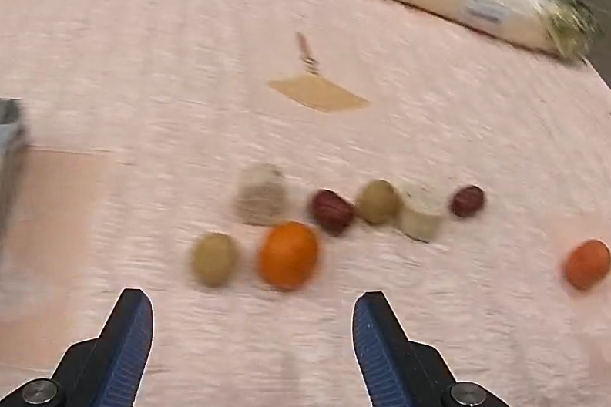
The distance from the camera to the orange fruit at (288, 252) comes out to 22 cm.
The real-world width of the orange fruit at (288, 252) is close to 3 cm.
